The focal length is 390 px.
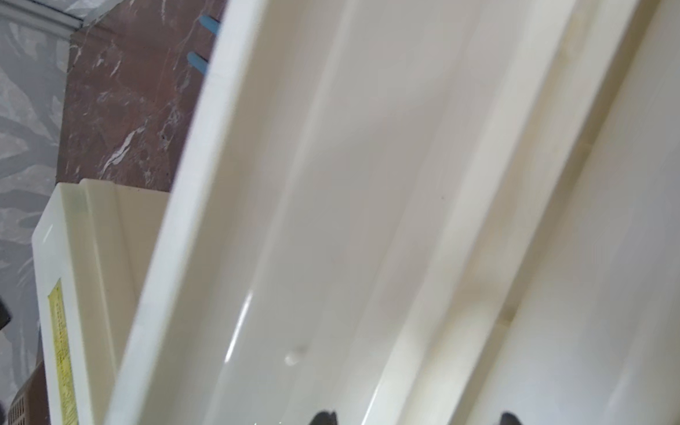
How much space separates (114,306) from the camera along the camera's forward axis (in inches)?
12.35

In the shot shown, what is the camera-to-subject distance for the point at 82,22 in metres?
0.712

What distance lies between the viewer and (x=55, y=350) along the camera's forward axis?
0.329m

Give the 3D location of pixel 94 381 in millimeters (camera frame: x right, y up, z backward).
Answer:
(-153, -101, -287)

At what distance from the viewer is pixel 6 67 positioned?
0.684m

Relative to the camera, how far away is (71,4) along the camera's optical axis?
2.208 ft

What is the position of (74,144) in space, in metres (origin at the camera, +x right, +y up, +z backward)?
(-0.366, 0.092, -0.635)

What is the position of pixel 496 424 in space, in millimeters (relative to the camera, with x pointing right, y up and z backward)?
(74, -93, -175)

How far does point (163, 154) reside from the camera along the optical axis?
1.466ft

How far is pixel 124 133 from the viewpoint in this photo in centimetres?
51.7

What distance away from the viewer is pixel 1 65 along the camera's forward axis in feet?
2.233

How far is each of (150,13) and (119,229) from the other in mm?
274

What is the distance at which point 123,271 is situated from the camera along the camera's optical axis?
33.2 centimetres
